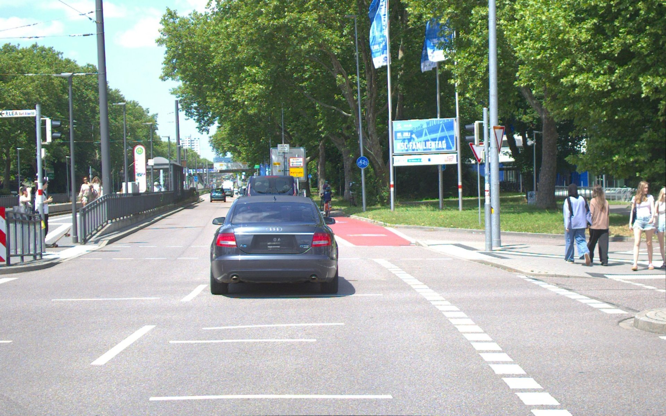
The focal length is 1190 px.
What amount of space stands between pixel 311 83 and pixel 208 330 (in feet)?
209

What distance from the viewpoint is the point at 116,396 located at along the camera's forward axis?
8.70 m

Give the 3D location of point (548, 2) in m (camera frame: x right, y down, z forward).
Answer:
(7.12, -6.55, 38.95)

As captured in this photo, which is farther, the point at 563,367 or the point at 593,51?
the point at 593,51

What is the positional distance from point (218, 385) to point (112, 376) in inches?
44.2

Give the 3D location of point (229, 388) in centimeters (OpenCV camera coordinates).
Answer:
(-76, 138, 893)

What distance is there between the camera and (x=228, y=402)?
8329 mm

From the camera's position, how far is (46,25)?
43.3 meters

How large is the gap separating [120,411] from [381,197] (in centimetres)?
5846

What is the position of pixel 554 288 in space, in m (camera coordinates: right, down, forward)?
(3.44, 1.29, 18.25)

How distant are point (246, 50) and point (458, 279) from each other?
4805cm

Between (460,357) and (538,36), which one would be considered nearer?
(460,357)

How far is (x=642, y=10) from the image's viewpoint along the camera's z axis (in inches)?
1392

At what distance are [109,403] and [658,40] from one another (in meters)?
29.6

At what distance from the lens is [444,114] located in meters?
66.9

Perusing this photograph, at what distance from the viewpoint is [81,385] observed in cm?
906

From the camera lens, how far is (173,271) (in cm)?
2138

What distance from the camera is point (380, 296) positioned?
1664cm

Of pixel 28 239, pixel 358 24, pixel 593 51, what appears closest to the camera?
pixel 28 239

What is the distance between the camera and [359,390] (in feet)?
29.2

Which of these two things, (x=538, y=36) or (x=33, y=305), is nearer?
(x=33, y=305)

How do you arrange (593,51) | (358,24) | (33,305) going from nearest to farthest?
(33,305)
(593,51)
(358,24)

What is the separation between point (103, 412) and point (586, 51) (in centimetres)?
3227
